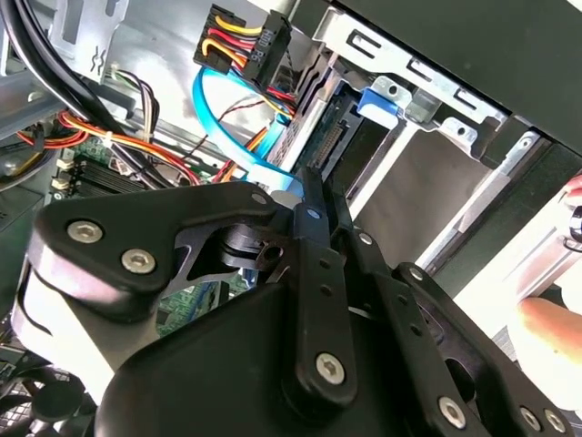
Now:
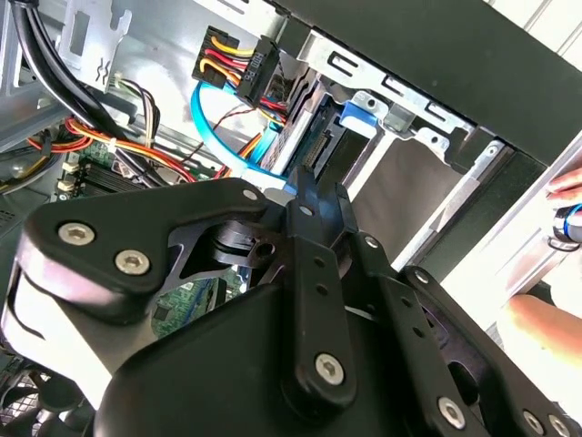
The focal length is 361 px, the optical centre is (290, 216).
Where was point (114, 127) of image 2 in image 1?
[111, 121]
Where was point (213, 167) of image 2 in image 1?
[215, 165]
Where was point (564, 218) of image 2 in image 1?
[581, 218]
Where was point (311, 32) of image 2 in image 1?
[329, 7]
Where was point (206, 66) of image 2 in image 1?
[210, 47]
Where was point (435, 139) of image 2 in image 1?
[461, 131]
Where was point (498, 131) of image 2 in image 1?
[535, 121]
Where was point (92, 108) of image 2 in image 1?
[87, 100]
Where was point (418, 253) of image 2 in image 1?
[440, 256]
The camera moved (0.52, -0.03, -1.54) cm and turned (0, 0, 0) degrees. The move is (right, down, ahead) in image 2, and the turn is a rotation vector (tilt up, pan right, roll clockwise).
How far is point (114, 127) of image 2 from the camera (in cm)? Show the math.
Match in image 1: (111, 121)
Lens distortion: small
Without the rotation = (111, 121) rotated by (0, 0, 0) degrees = (111, 121)
Disparity in y = 121 - 127 = -6 px, too small to triangulate
Depth by eye ~ 22.8 cm
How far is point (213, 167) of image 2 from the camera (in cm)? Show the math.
Match in image 1: (215, 165)
Lens distortion: small
Without the rotation = (215, 165) rotated by (0, 0, 0) degrees = (215, 165)
Disparity in x = 215 - 213 = 2 px, too small to triangulate
Depth by eye ~ 34.0 cm
